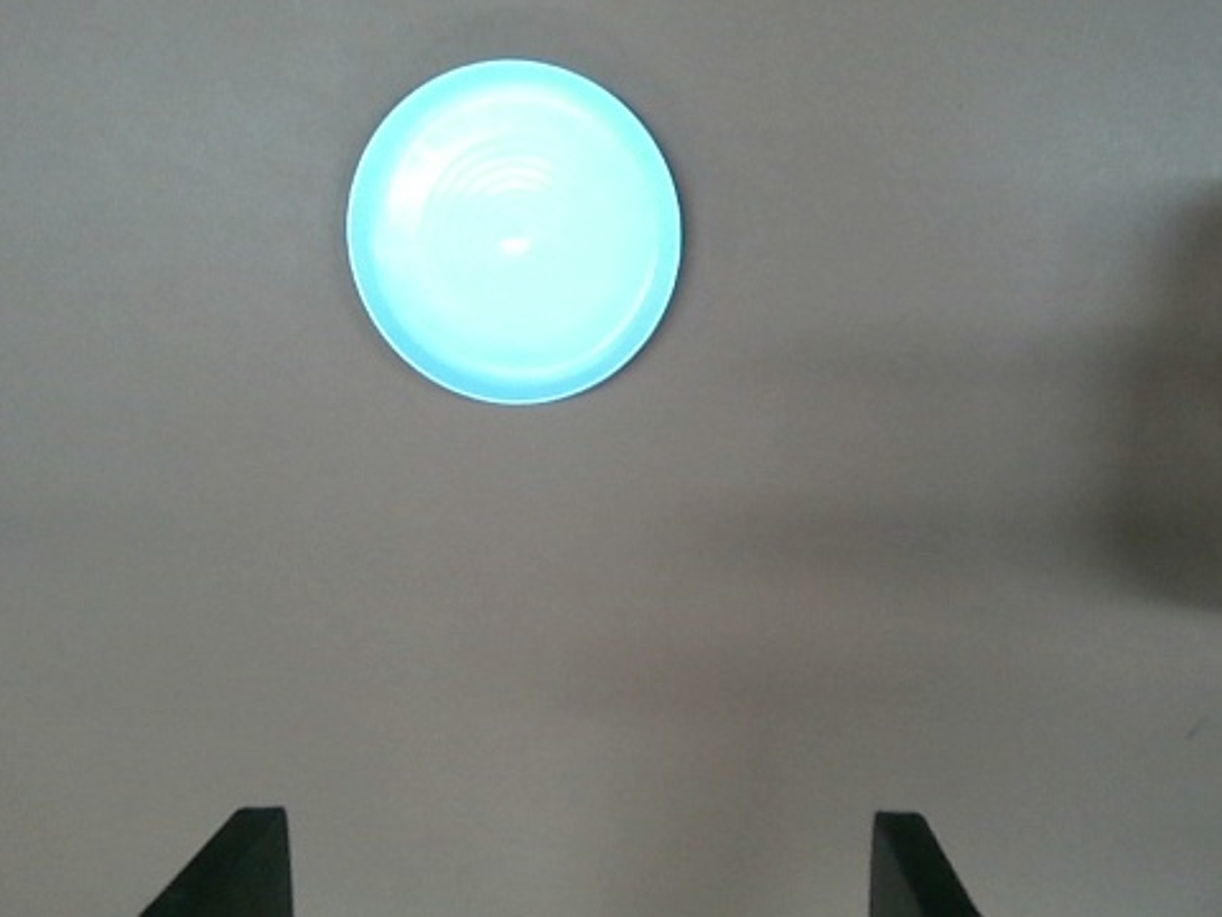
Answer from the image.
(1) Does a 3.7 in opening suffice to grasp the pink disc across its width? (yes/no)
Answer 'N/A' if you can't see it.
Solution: N/A
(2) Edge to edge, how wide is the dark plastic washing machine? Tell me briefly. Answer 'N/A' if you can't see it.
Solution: N/A
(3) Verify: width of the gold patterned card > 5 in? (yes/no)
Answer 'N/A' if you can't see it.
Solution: N/A
